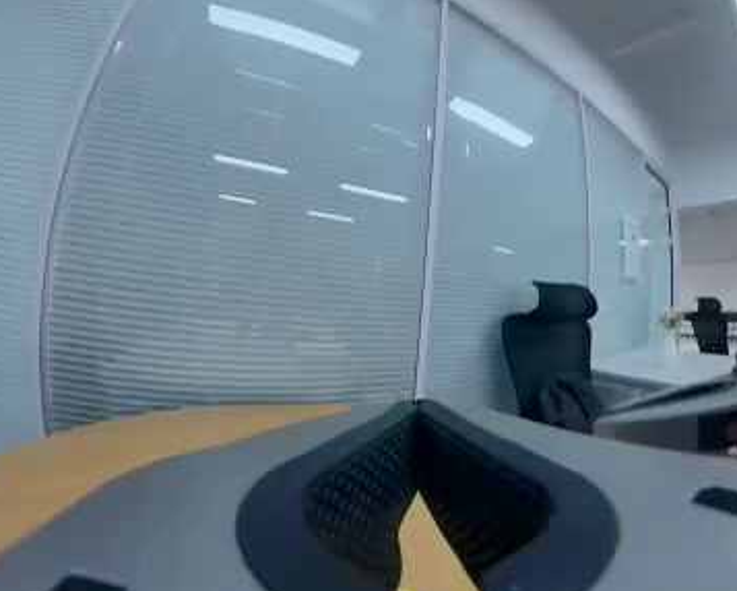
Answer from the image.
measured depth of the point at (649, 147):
191.4 cm.
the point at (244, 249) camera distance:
80.1 cm.
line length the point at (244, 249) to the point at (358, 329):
39.2 cm.
